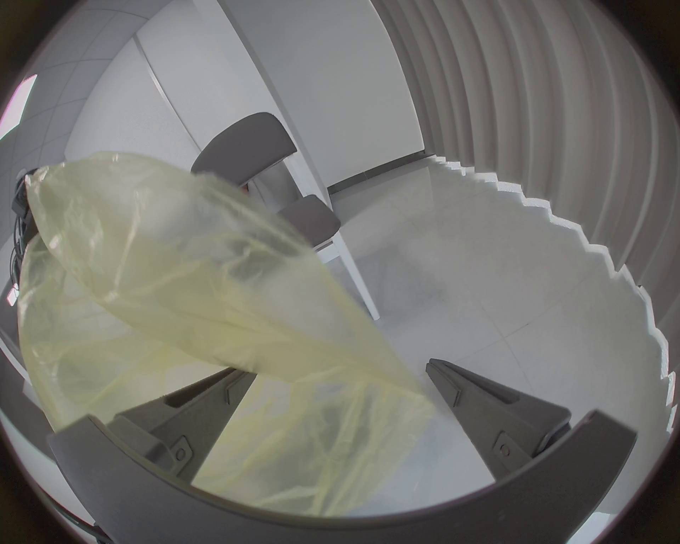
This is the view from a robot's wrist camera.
- depth to the point at x=363, y=223 (feet): 4.0
- the point at x=476, y=145 depth (feet): 3.0
- depth reading for the point at x=426, y=123 (feet): 4.4
- estimated 3D distance, the point at x=485, y=138 to the point at x=426, y=123 (feet): 2.5
- greater camera distance (the point at x=396, y=152, the point at x=430, y=172): point at x=396, y=152
- the point at x=485, y=138 distance to camera (feet): 2.8
